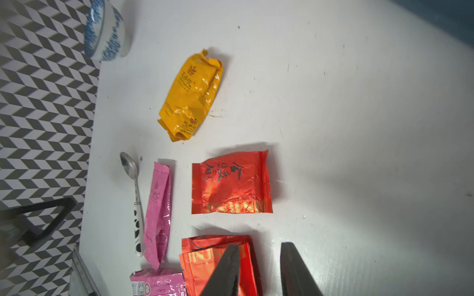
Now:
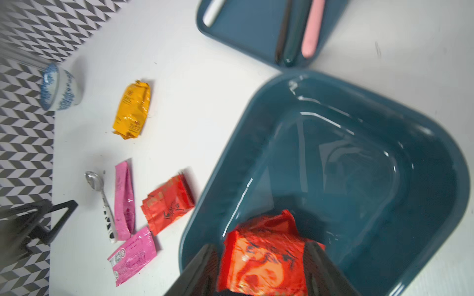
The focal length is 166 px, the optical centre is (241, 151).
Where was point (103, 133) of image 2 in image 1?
[146, 107]
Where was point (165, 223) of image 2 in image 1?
out of view
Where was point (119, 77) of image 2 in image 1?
[178, 35]
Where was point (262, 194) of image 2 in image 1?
out of view
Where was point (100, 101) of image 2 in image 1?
[149, 63]
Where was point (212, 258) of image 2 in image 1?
on the gripper
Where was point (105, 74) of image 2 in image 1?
[161, 25]
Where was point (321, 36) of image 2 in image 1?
out of view
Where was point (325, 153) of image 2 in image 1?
out of view
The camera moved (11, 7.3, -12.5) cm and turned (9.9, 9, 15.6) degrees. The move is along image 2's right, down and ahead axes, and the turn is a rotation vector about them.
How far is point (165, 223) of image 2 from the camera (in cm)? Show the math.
In image 1: out of view, so can't triangulate
Estimated depth ~ 27.0 cm
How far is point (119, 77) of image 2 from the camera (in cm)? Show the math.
In image 1: (178, 35)
Lens distortion: small, but non-square pixels can throw off triangulation
Estimated depth ~ 37.3 cm
